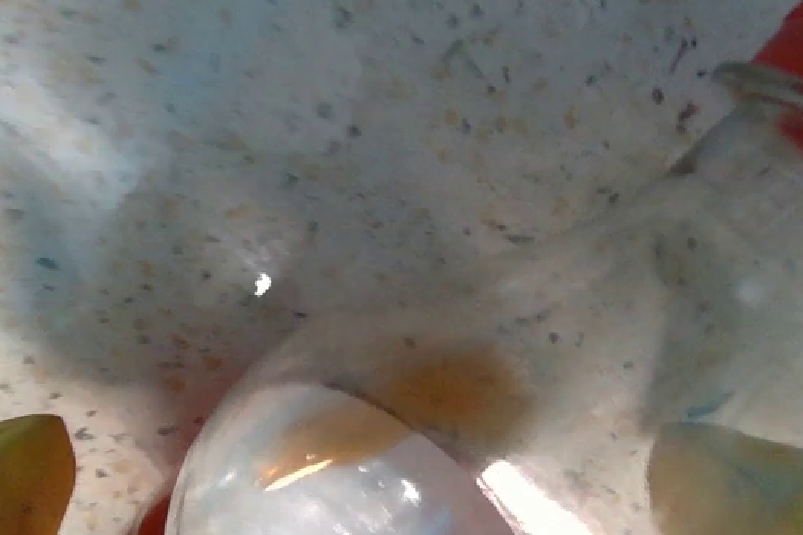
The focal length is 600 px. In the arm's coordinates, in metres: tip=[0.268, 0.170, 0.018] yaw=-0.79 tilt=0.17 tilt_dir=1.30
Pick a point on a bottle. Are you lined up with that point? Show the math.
Bottle: at (604, 421)
Going straight down, the gripper lands at: (362, 430)
Offset right in the picture ≈ 0.039 m
Offset up in the picture ≈ 0.002 m
Picture right, in the arm's axes = (cos(yaw), sin(yaw)) = (cos(-0.79), sin(-0.79)) = (0.704, -0.710)
Picture up, in the arm's axes = (-sin(yaw), cos(yaw)) = (0.710, 0.704)
Move = offset right × picture right + offset up × picture up = 0.039 × (0.704, -0.710) + 0.002 × (0.710, 0.704) = (0.029, -0.026) m
New position = tip + move = (0.268, 0.170) + (0.029, -0.026) = (0.297, 0.144) m
Distance to move = √(0.029² + (-0.026)²) = 0.039 m
Lined up (within 0.02 m)? 0.039 ≥ 0.02, so no
